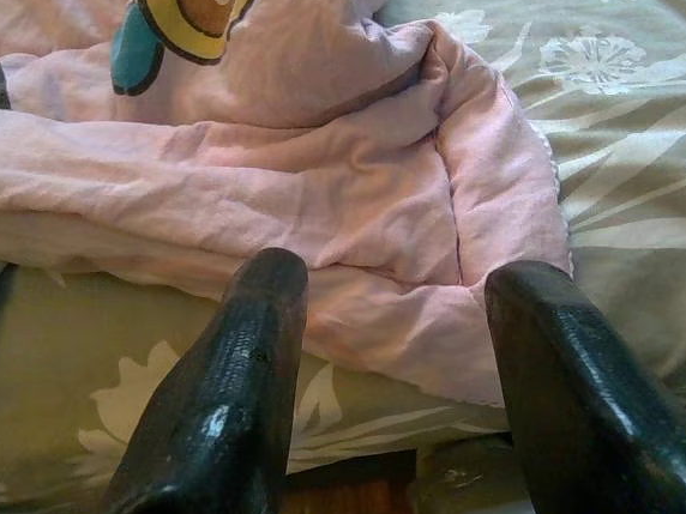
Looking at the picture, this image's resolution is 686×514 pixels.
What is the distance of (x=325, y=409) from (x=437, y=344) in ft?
0.218

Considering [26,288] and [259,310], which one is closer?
[259,310]

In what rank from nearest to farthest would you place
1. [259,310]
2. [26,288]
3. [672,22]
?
[259,310]
[26,288]
[672,22]

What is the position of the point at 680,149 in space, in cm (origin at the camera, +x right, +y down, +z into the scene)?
(16.1, -5.1, 22.2)

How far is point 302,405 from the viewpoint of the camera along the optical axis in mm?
224

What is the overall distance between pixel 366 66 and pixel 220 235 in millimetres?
87

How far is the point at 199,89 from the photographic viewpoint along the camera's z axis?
21.7 centimetres

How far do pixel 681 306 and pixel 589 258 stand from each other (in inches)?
1.89

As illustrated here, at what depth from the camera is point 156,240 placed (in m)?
0.181

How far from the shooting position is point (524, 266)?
0.096 m

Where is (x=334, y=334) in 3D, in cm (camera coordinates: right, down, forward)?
(-0.4, 3.2, 19.6)

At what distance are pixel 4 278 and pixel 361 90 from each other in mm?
177

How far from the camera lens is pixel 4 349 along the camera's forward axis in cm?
21.8

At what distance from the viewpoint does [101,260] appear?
0.191m

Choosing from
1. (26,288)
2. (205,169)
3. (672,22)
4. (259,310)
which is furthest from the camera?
(672,22)

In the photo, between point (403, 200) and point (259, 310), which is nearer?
point (259, 310)

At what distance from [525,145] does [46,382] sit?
0.802 feet

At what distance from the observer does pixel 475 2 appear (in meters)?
0.289

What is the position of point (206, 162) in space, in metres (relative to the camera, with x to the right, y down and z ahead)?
(-0.058, -0.040, 0.204)

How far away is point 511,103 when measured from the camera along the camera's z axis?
22.9 centimetres

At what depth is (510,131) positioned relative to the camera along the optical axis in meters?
0.222

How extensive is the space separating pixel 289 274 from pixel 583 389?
0.056 metres
